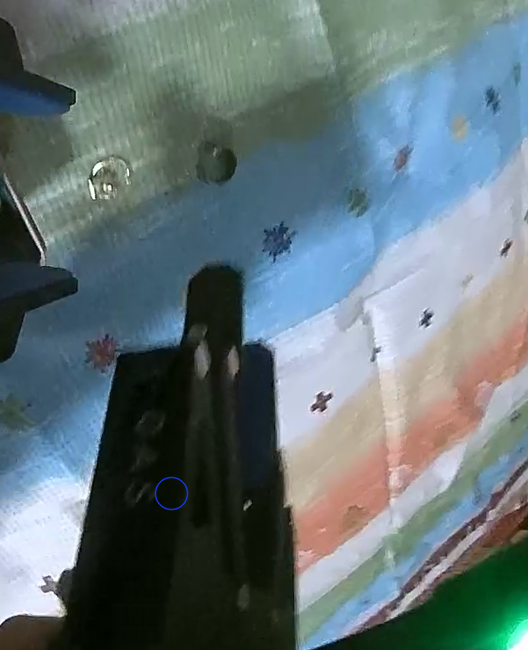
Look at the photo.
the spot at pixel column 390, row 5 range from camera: 29 centimetres
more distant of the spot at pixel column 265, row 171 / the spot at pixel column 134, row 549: the spot at pixel column 265, row 171
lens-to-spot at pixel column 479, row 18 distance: 34 centimetres
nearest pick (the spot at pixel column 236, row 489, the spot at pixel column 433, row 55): the spot at pixel column 236, row 489
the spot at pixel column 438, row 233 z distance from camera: 40 centimetres
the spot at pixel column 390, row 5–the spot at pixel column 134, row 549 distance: 32 centimetres
